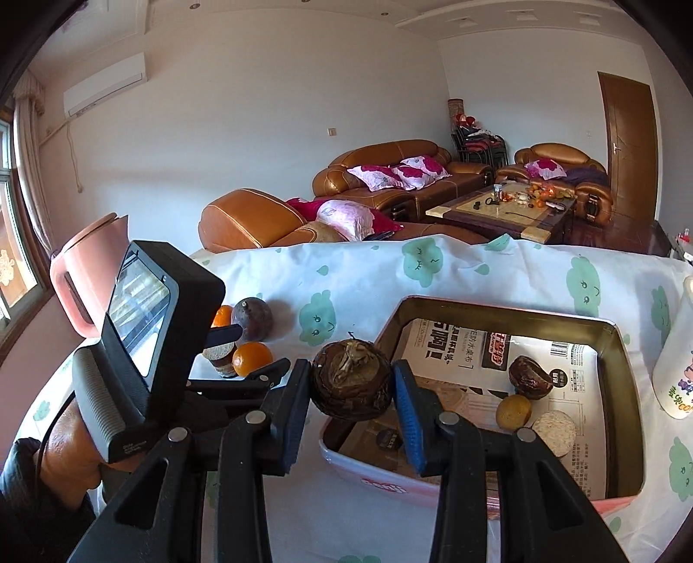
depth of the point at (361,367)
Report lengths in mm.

107 mm

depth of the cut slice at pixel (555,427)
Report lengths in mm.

110 mm

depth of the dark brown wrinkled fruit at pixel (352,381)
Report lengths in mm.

103 mm

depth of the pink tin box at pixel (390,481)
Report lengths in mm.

111 mm

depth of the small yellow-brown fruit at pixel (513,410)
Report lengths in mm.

139 mm

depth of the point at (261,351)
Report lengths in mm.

240 mm

